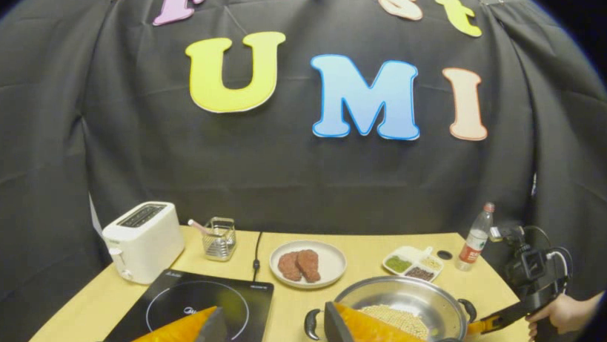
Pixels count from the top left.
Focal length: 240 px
Seen from the camera, the plate at pixel (307, 265) lies at a depth of 597mm.
As the crow flies, the plate at pixel (307, 265) to the induction cooktop at pixel (248, 339) is 312mm.
From the lens, the induction cooktop at pixel (248, 339) is about 306mm away.
From the viewpoint of this photo, the spot at pixel (293, 140) is 779mm away.
The range from the camera to the white toaster at pixel (143, 242) is 452mm.
The spot at pixel (141, 181) and the spot at pixel (154, 204) differ in depth, and the closer of them is the spot at pixel (154, 204).
Comparing how far the spot at pixel (448, 150) and the spot at pixel (408, 297) are from the camera, the nearer is the spot at pixel (408, 297).
